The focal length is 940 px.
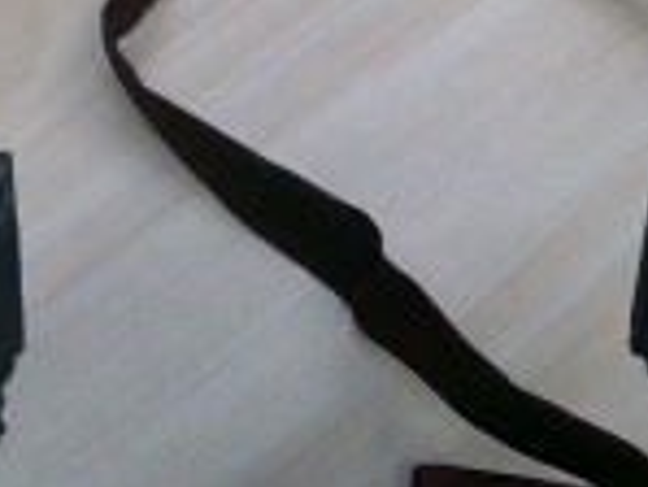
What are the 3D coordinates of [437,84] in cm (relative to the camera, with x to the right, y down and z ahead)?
(2.1, -3.0, 17.4)

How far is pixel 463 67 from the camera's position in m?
0.176

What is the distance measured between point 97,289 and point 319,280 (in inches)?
1.44

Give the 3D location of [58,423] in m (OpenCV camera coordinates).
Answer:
(-0.041, 0.028, 0.145)

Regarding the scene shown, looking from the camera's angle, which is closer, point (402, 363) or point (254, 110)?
point (402, 363)

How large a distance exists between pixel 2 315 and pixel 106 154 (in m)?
0.077

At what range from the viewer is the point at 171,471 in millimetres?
142

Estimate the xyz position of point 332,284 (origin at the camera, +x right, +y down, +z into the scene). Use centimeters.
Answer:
(0.1, 0.6, 15.5)

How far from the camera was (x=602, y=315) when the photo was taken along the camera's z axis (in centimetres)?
15.5

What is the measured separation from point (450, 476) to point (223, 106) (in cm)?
7.6

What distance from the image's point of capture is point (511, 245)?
16.0 cm

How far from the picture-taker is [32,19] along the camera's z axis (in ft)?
0.591

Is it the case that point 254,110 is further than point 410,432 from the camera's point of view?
Yes

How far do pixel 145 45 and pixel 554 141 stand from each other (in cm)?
7.8

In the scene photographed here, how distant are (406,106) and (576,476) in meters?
0.069

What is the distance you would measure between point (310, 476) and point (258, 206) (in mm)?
45

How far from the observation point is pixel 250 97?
172 mm

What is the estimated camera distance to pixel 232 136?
16.8cm

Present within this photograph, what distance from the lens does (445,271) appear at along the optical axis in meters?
0.157

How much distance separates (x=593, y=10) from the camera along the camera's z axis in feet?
0.600
